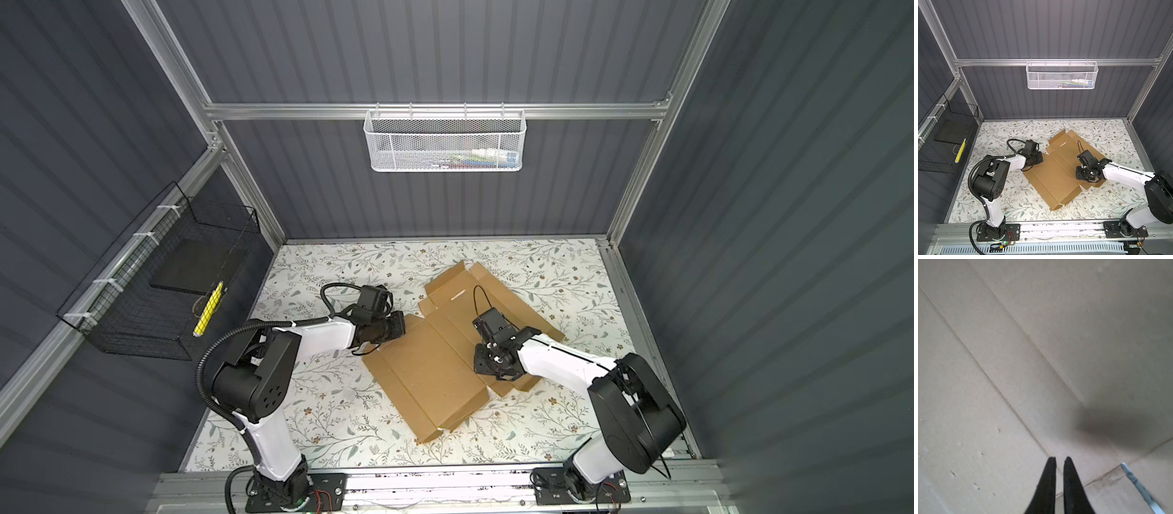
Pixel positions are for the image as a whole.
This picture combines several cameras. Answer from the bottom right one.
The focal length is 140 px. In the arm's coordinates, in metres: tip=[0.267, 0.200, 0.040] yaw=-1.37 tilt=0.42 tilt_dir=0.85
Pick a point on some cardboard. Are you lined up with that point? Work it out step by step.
Cardboard: pixel (974, 391)
Going straight down, the gripper lands at: (1067, 440)
Gap right in the picture: about -0.094 m
Gap up in the picture: about 0.036 m
Picture right, in the arm's axes = (cos(yaw), sin(yaw)) = (cos(-1.37), sin(-1.37)) = (0.199, -0.980)
Picture up, in the arm's axes = (-sin(yaw), cos(yaw)) = (0.980, 0.199)
Move = gap right * picture right + gap up * picture up = -0.094 * (0.199, -0.980) + 0.036 * (0.980, 0.199) = (0.017, 0.099) m
Goal = tip + move = (0.267, 0.200) + (0.017, 0.099) = (0.284, 0.299) m
Length of the move = sqrt(0.017^2 + 0.099^2) = 0.100 m
Lined up (within 0.02 m)? 0.100 >= 0.02, so no
